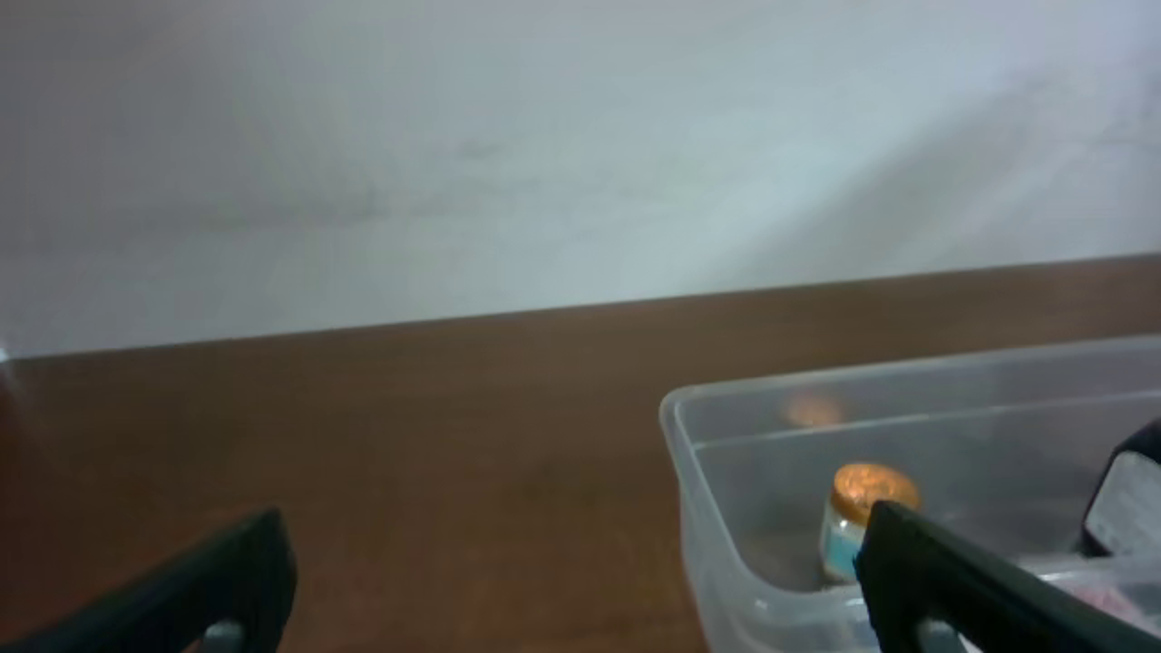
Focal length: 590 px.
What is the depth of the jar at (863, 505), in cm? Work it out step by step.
Real size ≈ 5.9 cm
Edge pixels: (820, 557), (894, 470)
Apparent size = √((894 - 820)² + (557 - 470)²) = 114 px
Depth = focal length · real size / apparent size = 590 · 5.9 / 114 = 30.5 cm
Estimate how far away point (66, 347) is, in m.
0.610
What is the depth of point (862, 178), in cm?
60.7
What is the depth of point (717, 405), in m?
0.295
